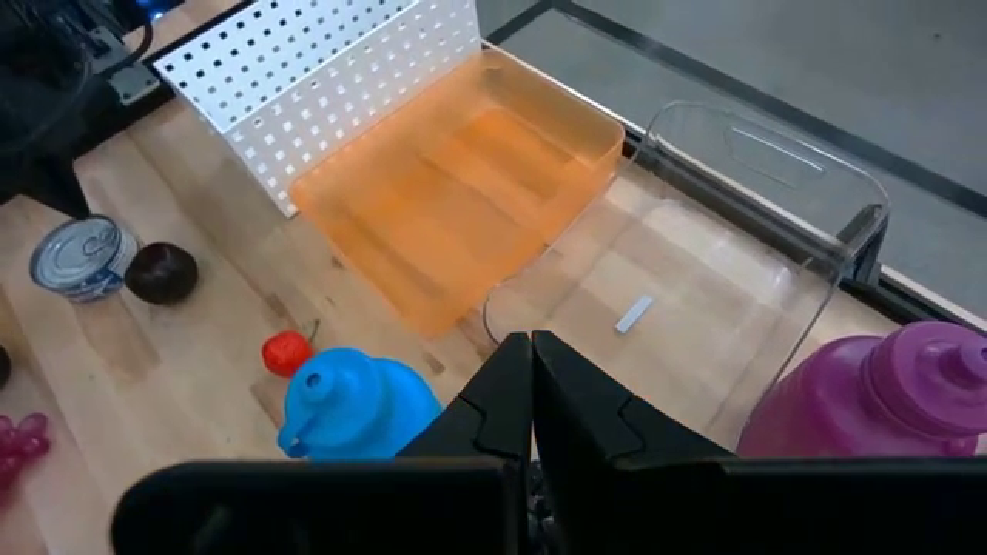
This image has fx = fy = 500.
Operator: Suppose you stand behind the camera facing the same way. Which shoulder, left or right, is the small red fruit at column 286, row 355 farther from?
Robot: right
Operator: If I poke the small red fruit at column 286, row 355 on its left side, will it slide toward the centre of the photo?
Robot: yes
